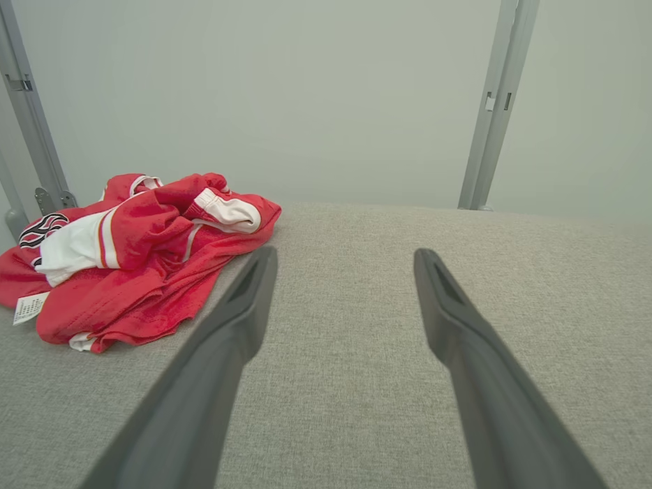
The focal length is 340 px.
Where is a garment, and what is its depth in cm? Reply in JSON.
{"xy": [132, 279], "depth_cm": 26.4}
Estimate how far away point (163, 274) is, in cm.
28.8
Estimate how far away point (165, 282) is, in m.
0.28
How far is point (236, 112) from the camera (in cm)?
73.8
